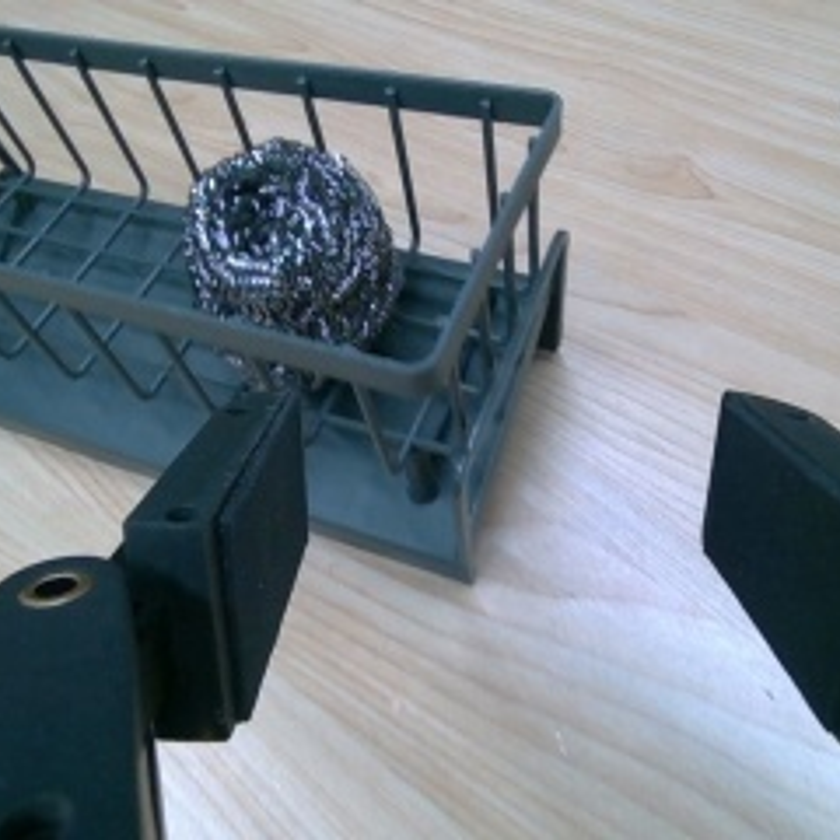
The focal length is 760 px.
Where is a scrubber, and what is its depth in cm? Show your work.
Pixel: (292, 246)
Opposite edges: (191, 212), (401, 265)
Size in the image = sqrt((401 - 191)**2 + (265 - 212)**2) = 217 px
Real size ~ 6.1 cm
Distance from the camera = focal length * real size / size in the image = 760 * 6.1 / 217 = 21.4 cm
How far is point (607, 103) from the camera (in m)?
0.35
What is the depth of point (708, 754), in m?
0.20
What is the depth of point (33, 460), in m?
0.27
